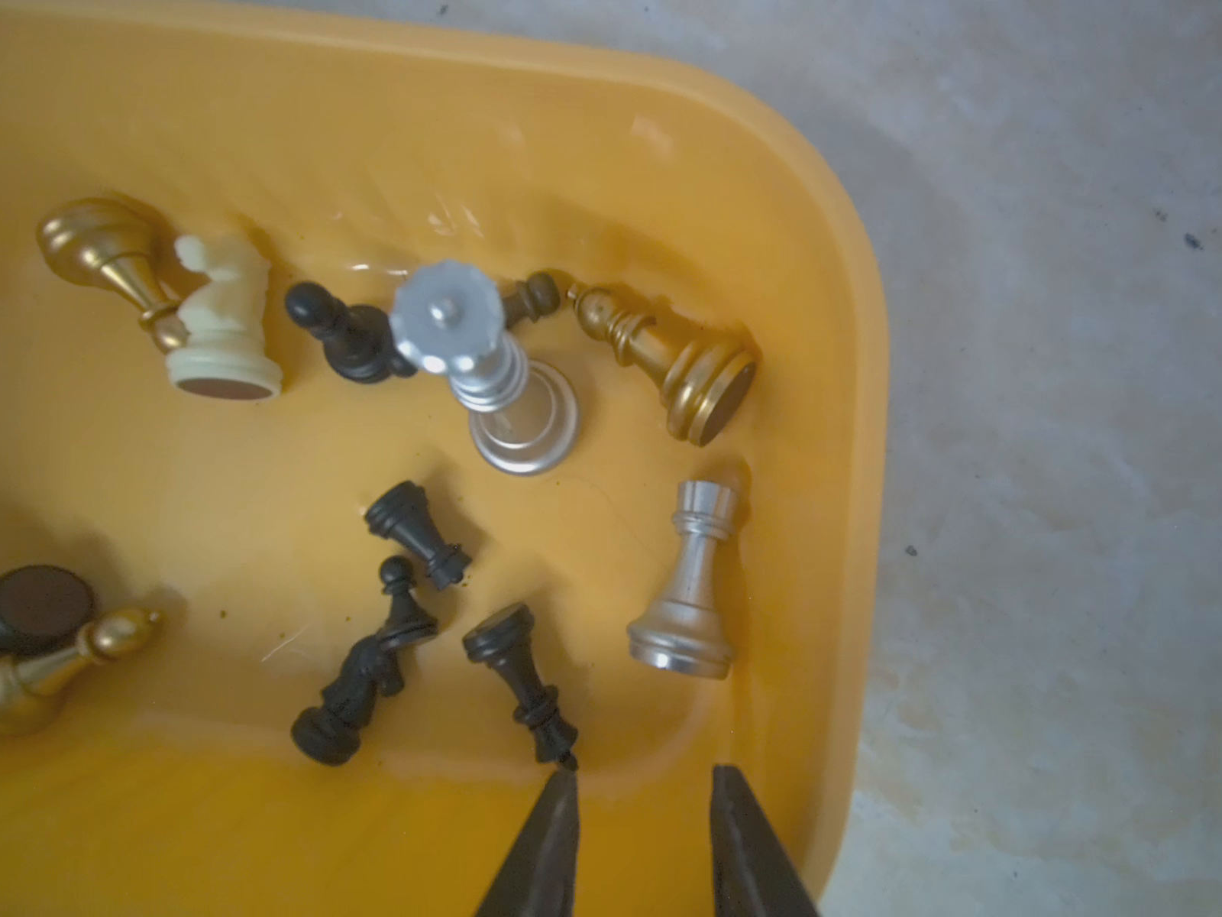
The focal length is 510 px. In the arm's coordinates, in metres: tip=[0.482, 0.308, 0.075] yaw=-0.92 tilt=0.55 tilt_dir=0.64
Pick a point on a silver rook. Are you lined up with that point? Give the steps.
Silver rook: pixel (688, 588)
Where the gripper would land: (650, 682)
Gap right in the image ≈ 0.009 m
Gap up in the image ≈ 0.027 m
Image right, in the arm's axes = (cos(yaw), sin(yaw)) = (cos(-0.92), sin(-0.92)) = (0.606, -0.796)
Image up, in the arm's axes = (-sin(yaw), cos(yaw)) = (0.796, 0.606)
Move = gap right × image right + gap up × image up = 0.009 × (0.606, -0.796) + 0.027 × (0.796, 0.606) = (0.027, 0.009) m
Target = tip + move = (0.482, 0.308) + (0.027, 0.009) = (0.509, 0.317) m
Distance to move = √(0.027² + 0.009²) = 0.028 m
Lined up (within 0.02 m)? 0.028 ≥ 0.02, so no
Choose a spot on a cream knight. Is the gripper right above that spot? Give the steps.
Cream knight: pixel (225, 318)
Where the gripper would land: (650, 682)
Gap right in the image ≈ -0.116 m
Gap up in the image ≈ 0.094 m
Image right, in the arm's axes = (cos(yaw), sin(yaw)) = (cos(-0.92), sin(-0.92)) = (0.606, -0.796)
Image up, in the arm's axes = (-sin(yaw), cos(yaw)) = (0.796, 0.606)
Move = gap right × image right + gap up × image up = -0.116 × (0.606, -0.796) + 0.094 × (0.796, 0.606) = (0.005, 0.149) m
Target = tip + move = (0.482, 0.308) + (0.005, 0.149) = (0.487, 0.457) m
Distance to move = √(0.005² + 0.149²) = 0.149 m
Lined up (within 0.02 m)? 0.149 ≥ 0.02, so no
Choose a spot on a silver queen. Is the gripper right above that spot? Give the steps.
Silver queen: pixel (477, 350)
Where the gripper would land: (650, 682)
Gap right in the image ≈ -0.030 m
Gap up in the image ≈ 0.071 m
Image right, in the arm's axes = (cos(yaw), sin(yaw)) = (cos(-0.92), sin(-0.92)) = (0.606, -0.796)
Image up, in the arm's axes = (-sin(yaw), cos(yaw)) = (0.796, 0.606)
Move = gap right × image right + gap up × image up = -0.030 × (0.606, -0.796) + 0.071 × (0.796, 0.606) = (0.038, 0.067) m
Target = tip + move = (0.482, 0.308) + (0.038, 0.067) = (0.520, 0.375) m
Distance to move = √(0.038² + 0.067²) = 0.077 m
Lined up (within 0.02 m)? 0.077 ≥ 0.02, so no
